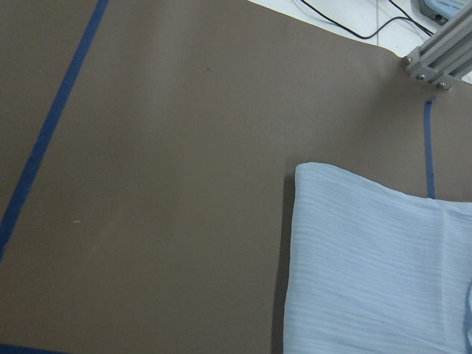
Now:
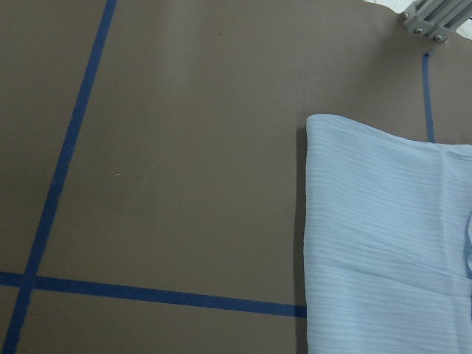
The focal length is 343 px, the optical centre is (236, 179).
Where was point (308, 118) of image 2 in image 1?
[297, 167]
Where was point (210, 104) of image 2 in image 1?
[190, 145]
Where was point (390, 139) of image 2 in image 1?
[386, 193]
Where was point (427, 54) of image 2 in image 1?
[430, 102]
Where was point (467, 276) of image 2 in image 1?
[466, 352]
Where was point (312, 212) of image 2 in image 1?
[295, 274]
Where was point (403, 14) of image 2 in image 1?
[406, 58]
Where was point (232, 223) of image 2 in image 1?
[203, 284]
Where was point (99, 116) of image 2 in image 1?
[63, 153]
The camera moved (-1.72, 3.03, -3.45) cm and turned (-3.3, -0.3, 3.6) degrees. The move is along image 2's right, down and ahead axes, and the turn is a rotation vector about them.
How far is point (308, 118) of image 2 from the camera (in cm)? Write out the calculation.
Same point in image 1: (297, 167)
Lens distortion: small
Without the rotation = (297, 167) rotated by (3.3, 0.3, -3.6) degrees = (298, 143)
Disparity in y = 143 - 118 = 25 px
Pixels from centre = 143 - 179 = -36 px
Depth = (focal length · move down - pixels from centre · move ahead) / disparity = (343 · 3.03 - (-36) · (-3.45)) / 25 = (1039.29 - 124.2) / 25 = 915.09 / 25 = 36.6 cm
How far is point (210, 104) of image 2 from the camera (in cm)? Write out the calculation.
Same point in image 1: (190, 145)
Lens distortion: small
Without the rotation = (190, 145) rotated by (3.3, 0.3, -3.6) degrees = (189, 128)
Disparity in y = 128 - 104 = 24 px
Pixels from centre = 128 - 179 = -51 px
Depth = (focal length · move down - pixels from centre · move ahead) / disparity = (343 · 3.03 - (-51) · (-3.45)) / 24 = (1039.29 - 175.95) / 24 = 863.34 / 24 = 36.0 cm
